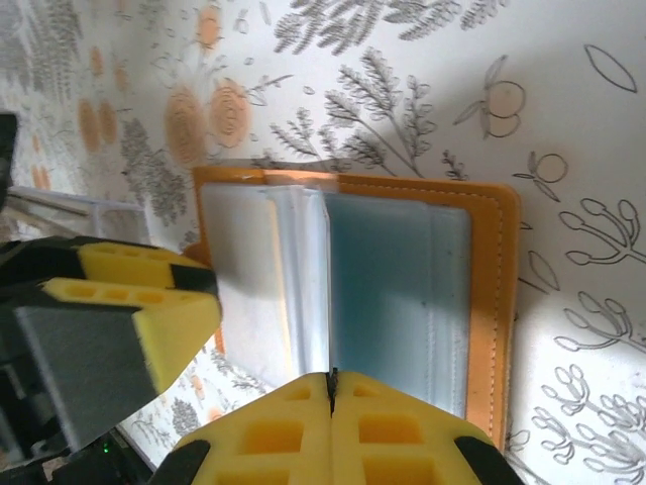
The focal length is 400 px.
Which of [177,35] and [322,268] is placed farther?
[177,35]

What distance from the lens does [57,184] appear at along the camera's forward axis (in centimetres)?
39.9

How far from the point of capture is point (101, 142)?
0.288m

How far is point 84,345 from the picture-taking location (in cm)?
13.3

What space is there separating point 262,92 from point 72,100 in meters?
0.242

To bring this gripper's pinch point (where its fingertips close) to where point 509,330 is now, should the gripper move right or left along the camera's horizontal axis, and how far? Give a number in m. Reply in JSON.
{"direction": "right", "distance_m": 0.048}

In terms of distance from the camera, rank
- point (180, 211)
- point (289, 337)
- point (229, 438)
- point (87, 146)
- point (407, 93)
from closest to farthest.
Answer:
point (229, 438) < point (407, 93) < point (289, 337) < point (180, 211) < point (87, 146)

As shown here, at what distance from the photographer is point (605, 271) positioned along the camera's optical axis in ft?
0.298

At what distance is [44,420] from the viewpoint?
14.7 cm

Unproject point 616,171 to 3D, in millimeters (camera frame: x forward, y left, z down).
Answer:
(85, -64, -16)

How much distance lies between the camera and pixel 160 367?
0.477ft

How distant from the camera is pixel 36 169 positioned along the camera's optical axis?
1.449 feet

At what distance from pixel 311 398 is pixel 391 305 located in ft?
0.177

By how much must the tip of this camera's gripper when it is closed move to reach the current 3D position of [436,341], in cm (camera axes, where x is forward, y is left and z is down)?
(2.3, -3.2, -0.6)

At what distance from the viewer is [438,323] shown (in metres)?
0.115

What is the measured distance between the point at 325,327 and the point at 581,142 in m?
0.101

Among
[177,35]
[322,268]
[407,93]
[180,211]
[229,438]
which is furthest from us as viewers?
[180,211]

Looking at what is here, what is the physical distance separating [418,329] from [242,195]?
0.299ft

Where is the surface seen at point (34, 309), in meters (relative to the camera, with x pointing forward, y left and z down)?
(0.125, 0.094, 0.022)

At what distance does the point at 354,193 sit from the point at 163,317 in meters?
0.083

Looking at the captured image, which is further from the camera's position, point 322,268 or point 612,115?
point 322,268

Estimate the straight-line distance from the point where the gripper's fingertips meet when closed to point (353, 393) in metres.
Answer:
0.014

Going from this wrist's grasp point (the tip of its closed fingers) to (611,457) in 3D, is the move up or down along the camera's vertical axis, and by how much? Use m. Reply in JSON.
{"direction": "down", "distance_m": 0.019}

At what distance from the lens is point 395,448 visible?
6.1 cm

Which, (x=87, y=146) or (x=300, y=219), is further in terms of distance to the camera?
(x=87, y=146)

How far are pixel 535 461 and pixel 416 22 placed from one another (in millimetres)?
129

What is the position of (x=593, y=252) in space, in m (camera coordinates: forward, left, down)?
(0.092, -0.063, 0.002)
